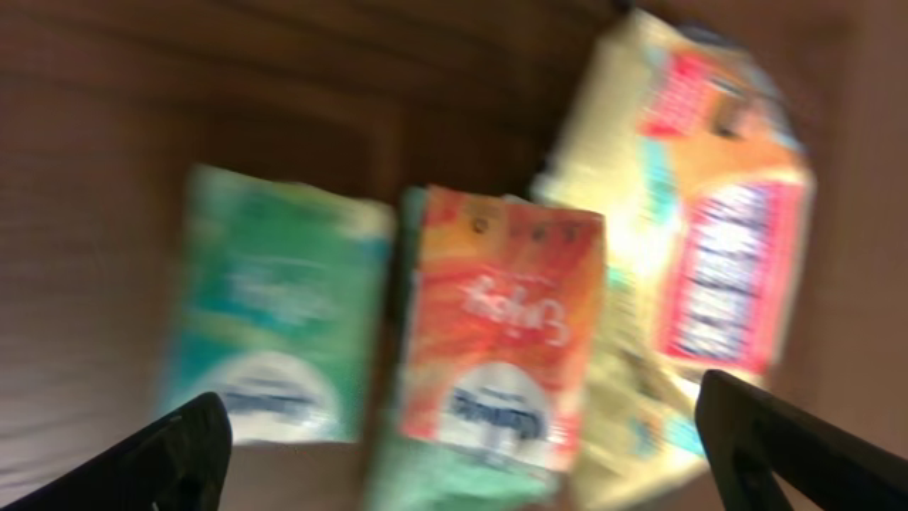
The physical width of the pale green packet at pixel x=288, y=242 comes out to 0.055 meters.
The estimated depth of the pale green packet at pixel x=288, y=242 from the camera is 0.128 meters.
